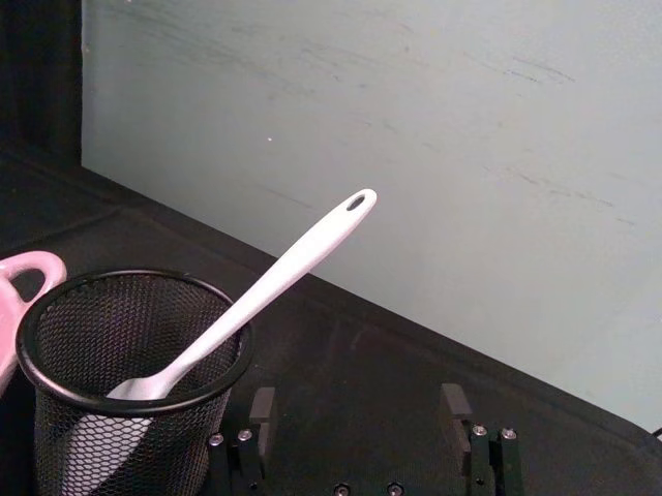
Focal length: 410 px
Give me the depth of the point at (414, 264).
Options: 19.4 centimetres | 73.6 centimetres | 10.0 centimetres | 37.8 centimetres
73.6 centimetres
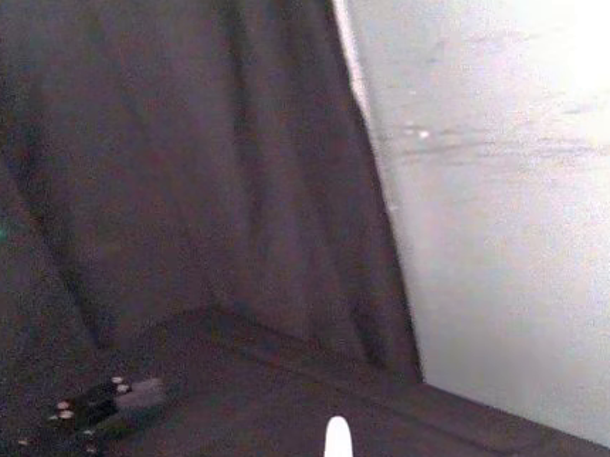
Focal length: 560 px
Give me the depth of the point at (474, 83).
Options: 33.7 centimetres | 15.7 centimetres | 72.4 centimetres
72.4 centimetres
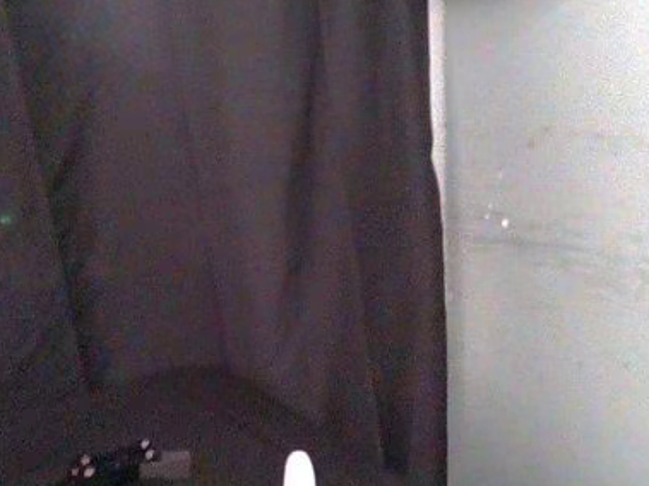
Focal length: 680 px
Give me the depth of the point at (151, 332).
Options: 133.9 centimetres | 88.0 centimetres | 57.8 centimetres
88.0 centimetres
